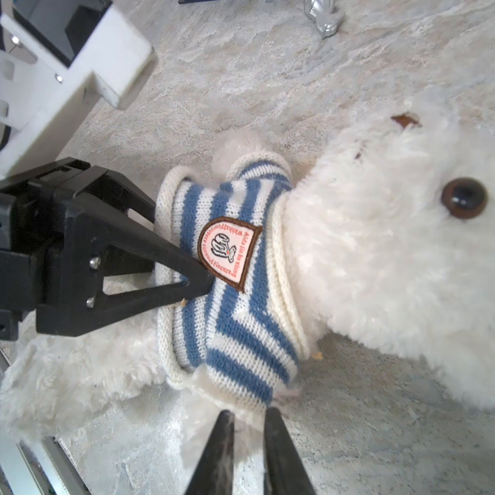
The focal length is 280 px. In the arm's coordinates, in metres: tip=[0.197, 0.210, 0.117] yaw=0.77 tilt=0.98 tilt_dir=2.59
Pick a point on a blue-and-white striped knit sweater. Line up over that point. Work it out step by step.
Blue-and-white striped knit sweater: pixel (231, 332)
Where the gripper would land: (295, 420)
Gap right in the picture: about -0.015 m
Gap up in the picture: about 0.037 m
Picture right, in the arm's axes = (cos(yaw), sin(yaw)) = (cos(0.77), sin(0.77)) = (0.718, 0.696)
Picture up, in the arm's axes = (-sin(yaw), cos(yaw)) = (-0.696, 0.718)
Move = gap right * picture right + gap up * picture up = -0.015 * (0.718, 0.696) + 0.037 * (-0.696, 0.718) = (-0.037, 0.016) m
New position = tip + move = (0.197, 0.210) + (-0.037, 0.016) = (0.160, 0.226) m
Length of the move = sqrt((-0.037)^2 + 0.016^2) = 0.040 m
Lined up before the move (within 0.02 m)? 0.040 >= 0.02, so no
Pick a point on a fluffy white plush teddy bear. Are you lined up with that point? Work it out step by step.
Fluffy white plush teddy bear: pixel (432, 248)
Where the gripper would land: (295, 420)
Gap right in the picture: about 0.076 m
Gap up in the picture: about 0.056 m
Picture right, in the arm's axes = (cos(yaw), sin(yaw)) = (cos(0.77), sin(0.77)) = (0.718, 0.696)
Picture up, in the arm's axes = (-sin(yaw), cos(yaw)) = (-0.696, 0.718)
Move = gap right * picture right + gap up * picture up = 0.076 * (0.718, 0.696) + 0.056 * (-0.696, 0.718) = (0.016, 0.093) m
New position = tip + move = (0.197, 0.210) + (0.016, 0.093) = (0.213, 0.303) m
Length of the move = sqrt(0.016^2 + 0.093^2) = 0.094 m
Lined up (within 0.02 m)? 0.094 >= 0.02, so no
